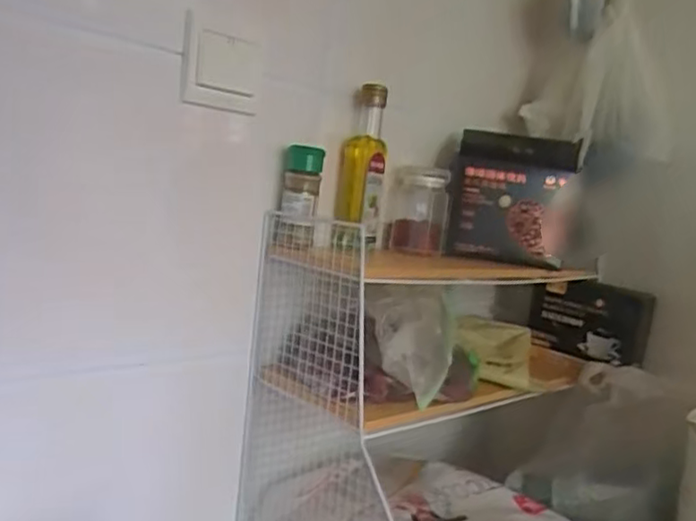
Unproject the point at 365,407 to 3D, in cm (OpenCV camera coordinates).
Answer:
(1.7, 14.3, 63.9)

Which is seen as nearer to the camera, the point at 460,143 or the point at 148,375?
the point at 148,375

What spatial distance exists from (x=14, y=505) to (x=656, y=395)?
709 millimetres

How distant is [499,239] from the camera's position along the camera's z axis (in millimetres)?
813

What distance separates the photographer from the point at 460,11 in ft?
3.283

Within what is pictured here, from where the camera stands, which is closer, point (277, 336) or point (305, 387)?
point (305, 387)

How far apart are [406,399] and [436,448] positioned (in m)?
0.254

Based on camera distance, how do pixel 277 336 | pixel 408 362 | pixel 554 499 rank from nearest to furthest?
1. pixel 408 362
2. pixel 277 336
3. pixel 554 499

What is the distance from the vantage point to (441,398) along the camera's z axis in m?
0.646

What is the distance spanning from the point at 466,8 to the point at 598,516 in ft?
2.394

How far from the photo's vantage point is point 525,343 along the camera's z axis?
0.814 m

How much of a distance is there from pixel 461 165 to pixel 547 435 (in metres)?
0.371

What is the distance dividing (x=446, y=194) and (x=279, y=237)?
0.223 m

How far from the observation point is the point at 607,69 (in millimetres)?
868

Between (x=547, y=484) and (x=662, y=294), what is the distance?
0.942ft

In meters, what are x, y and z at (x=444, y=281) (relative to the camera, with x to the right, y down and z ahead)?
(0.102, 0.022, 0.696)

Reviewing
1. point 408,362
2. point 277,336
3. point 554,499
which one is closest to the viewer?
point 408,362

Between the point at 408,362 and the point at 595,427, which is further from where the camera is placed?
the point at 595,427

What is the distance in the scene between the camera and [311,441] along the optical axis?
0.778 meters

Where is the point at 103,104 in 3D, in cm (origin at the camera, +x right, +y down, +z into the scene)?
(-23.0, -14.7, 62.0)

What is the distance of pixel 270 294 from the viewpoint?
2.404 feet

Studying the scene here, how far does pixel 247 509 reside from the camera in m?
0.746

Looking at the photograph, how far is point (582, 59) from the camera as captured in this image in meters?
0.874
